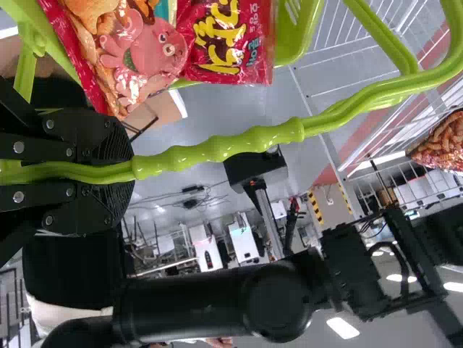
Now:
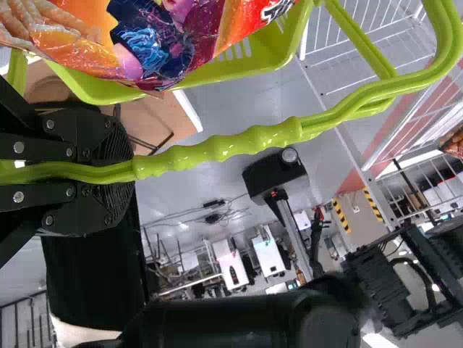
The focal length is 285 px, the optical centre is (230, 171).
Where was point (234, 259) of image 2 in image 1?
[210, 244]
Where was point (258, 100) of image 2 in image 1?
[244, 90]
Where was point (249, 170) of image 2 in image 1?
[232, 159]
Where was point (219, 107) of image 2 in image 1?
[205, 94]
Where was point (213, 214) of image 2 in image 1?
[191, 200]
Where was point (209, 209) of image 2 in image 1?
[187, 195]
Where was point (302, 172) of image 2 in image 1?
[281, 164]
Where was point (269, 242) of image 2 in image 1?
[245, 229]
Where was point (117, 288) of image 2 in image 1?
[96, 269]
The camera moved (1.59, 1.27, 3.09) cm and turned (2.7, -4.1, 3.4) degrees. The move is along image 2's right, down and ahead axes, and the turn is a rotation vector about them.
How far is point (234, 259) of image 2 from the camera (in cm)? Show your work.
In image 1: (210, 244)
Lens distortion: small
With the camera's turn undone = (210, 244) rotated by (-2.7, 4.1, -3.4) degrees = (235, 259)
Shift in x = 235 - 234 = 1 px, too small to triangulate
Depth by eye ≈ 565.3 cm
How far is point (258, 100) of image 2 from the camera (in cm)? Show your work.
In image 1: (244, 90)
Lens distortion: small
With the camera's turn undone = (244, 90) rotated by (-2.7, 4.1, -3.4) degrees = (260, 103)
Shift in y = 103 - 100 = 3 px, too small to triangulate
Depth by eye ≈ 187.9 cm
